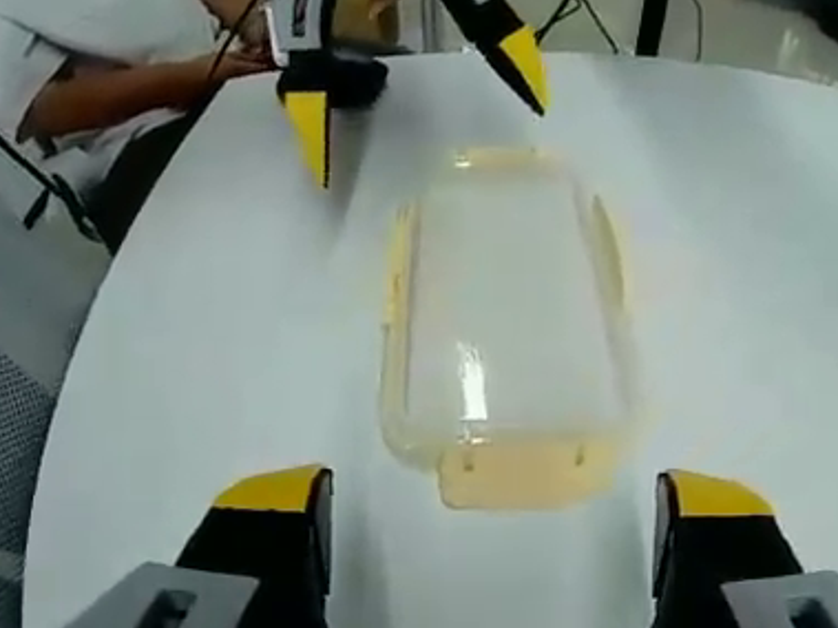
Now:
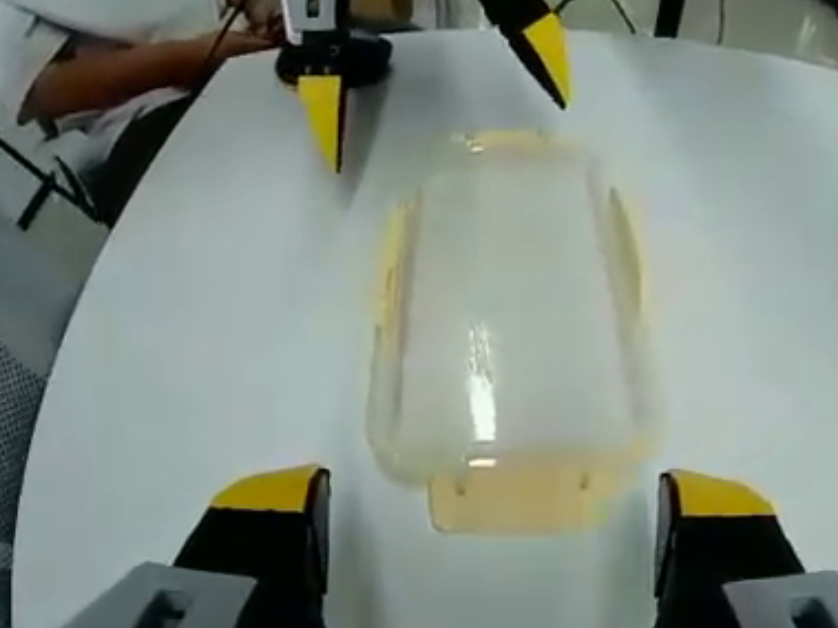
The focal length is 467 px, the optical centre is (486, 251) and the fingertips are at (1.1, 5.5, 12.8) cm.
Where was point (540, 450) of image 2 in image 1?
[539, 430]
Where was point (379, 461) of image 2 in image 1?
[390, 442]
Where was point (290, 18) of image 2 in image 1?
[276, 39]
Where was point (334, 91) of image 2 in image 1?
[320, 109]
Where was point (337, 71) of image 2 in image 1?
[322, 89]
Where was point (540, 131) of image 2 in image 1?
[530, 148]
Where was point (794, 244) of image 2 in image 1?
[773, 246]
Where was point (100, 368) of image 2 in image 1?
[113, 375]
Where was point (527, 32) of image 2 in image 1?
[503, 45]
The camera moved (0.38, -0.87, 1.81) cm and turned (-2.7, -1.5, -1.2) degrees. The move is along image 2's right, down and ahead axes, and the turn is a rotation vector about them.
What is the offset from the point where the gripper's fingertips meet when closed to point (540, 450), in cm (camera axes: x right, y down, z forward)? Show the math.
Same point in image 1: (539, 430)
Lens distortion: too large to triangulate
Estimated depth: about 16.0 cm
Right of the camera: about 2.0 cm
Down from the camera: about 7.3 cm
From the fingertips = (right, down, depth) - fingertips = (2.0, 7.3, 16.0) - (1.1, 5.5, 12.8) = (0.9, 1.8, 3.2) cm
Is that point where the fingertips would close? no
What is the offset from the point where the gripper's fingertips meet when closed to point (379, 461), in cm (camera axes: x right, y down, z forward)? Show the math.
Same point in image 1: (390, 442)
Lens distortion: large, but it has little effect on this depth
Corrected for the turn = (390, 442) rotated by (2.7, 1.5, 1.2) degrees = (401, 414)
Disparity in y = 414 - 461 = -47 px
Pixels from centre = 414 - 251 = 163 px
Depth = (focal length * move down - pixels from centre * move ahead) / disparity = (467 * (-0.87) - 163 * 1.81) / (-47) = (-406.29 - 295.03) / (-47) = -701.32 / (-47) = 14.9 cm
Right of the camera: about -3.7 cm
Down from the camera: about 7.4 cm
From the fingertips = (right, down, depth) - fingertips = (-3.7, 7.4, 14.9) - (1.1, 5.5, 12.8) = (-4.8, 1.9, 2.1) cm
Is that point where the fingertips would close? no
